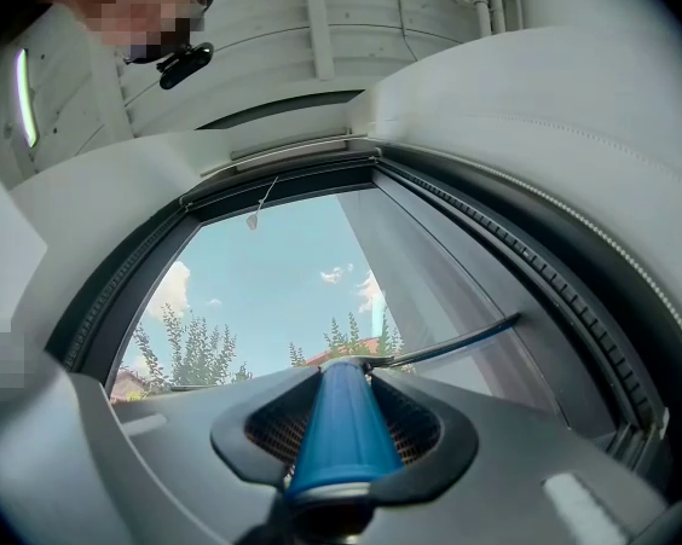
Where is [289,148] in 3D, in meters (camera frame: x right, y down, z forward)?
(-0.213, -0.511, 0.657)

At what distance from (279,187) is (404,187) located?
37.8cm

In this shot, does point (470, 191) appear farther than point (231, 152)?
No

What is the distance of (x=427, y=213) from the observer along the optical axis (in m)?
0.32

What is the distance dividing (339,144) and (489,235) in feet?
3.88

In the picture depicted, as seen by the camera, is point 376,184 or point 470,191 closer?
point 470,191

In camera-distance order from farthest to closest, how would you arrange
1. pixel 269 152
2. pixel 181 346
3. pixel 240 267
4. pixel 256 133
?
pixel 256 133
pixel 269 152
pixel 240 267
pixel 181 346

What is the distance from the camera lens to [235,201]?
1.743ft

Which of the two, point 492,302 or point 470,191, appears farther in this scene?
point 470,191

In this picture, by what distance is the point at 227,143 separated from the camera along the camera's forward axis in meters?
0.90

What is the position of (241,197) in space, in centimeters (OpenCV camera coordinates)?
(-32.1, -24.2, 52.7)

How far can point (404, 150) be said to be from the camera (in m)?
0.43

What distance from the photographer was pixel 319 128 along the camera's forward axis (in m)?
1.00

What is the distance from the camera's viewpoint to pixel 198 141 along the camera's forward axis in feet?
2.02

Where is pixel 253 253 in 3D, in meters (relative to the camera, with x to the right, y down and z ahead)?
(-0.237, -0.053, 0.469)

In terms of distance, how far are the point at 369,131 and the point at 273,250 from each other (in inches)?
27.07

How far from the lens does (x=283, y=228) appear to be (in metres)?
0.52

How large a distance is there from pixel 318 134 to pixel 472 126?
1057 mm

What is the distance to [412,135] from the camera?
406 mm

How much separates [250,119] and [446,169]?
49.33 inches

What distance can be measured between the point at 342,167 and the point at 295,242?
277 mm

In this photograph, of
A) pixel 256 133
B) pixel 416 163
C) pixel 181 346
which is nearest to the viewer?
pixel 181 346

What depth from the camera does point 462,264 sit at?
24.7cm
